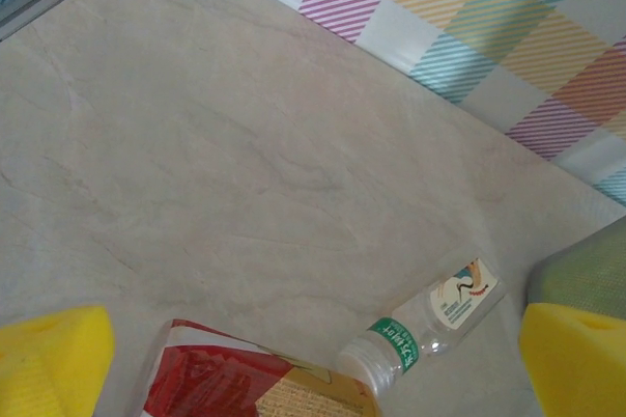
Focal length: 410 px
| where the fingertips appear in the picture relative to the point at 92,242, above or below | below |
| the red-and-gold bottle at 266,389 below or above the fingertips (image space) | below |
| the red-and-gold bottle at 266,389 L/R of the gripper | left |
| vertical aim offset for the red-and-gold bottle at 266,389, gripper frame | down 0.13 metres |
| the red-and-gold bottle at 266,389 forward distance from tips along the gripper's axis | 0.08 metres |
